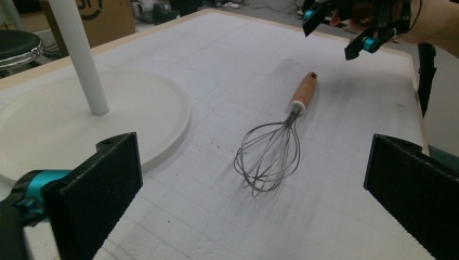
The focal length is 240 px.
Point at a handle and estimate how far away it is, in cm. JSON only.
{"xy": [306, 88], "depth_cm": 33.2}
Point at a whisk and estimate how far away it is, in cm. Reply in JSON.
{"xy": [266, 159], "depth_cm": 24.9}
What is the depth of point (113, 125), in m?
0.26
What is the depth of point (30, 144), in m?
0.23
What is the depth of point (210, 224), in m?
0.19
